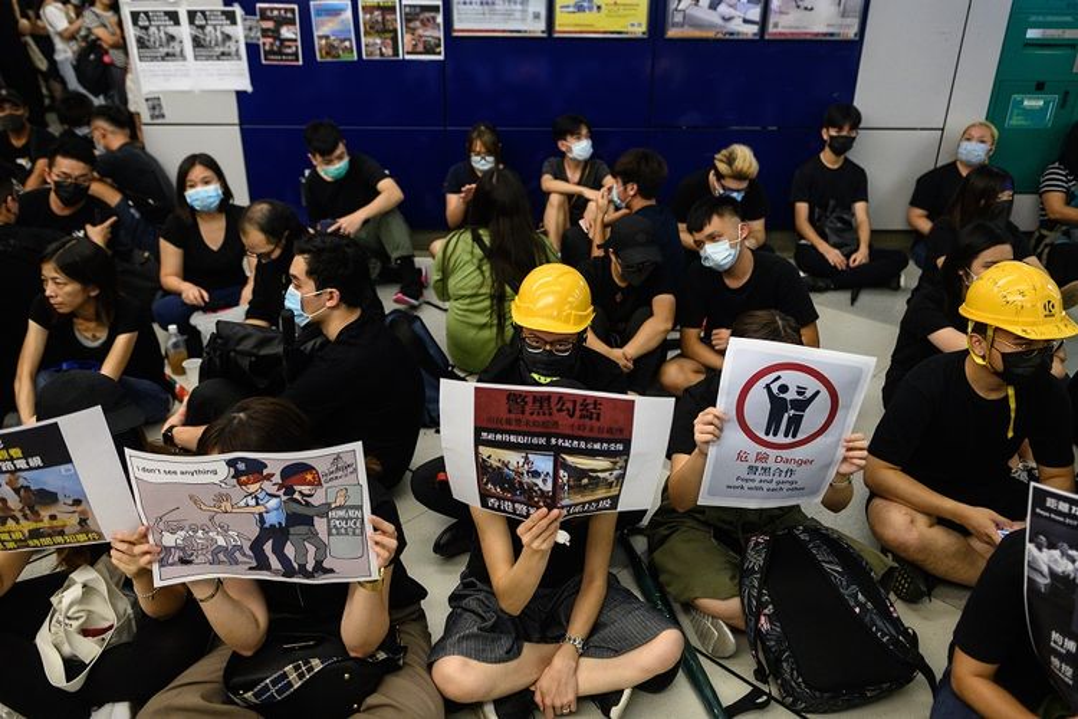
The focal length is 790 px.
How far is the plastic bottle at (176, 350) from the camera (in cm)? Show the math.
Endpoints: (171, 324), (180, 376)
Real size ≈ 27.8 cm
Size in the image = √((180 - 171)² + (376 - 324)²) = 53 px
Distance = focal length · real size / size in the image = 790 · 27.8 / 53 = 414.4 cm
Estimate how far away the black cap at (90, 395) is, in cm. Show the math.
Endpoints: (36, 393), (145, 417)
Real size ≈ 34.1 cm
Size in the image = √((145 - 36)² + (417 - 393)²) = 112 px
Distance = focal length · real size / size in the image = 790 · 34.1 / 112 = 240.5 cm
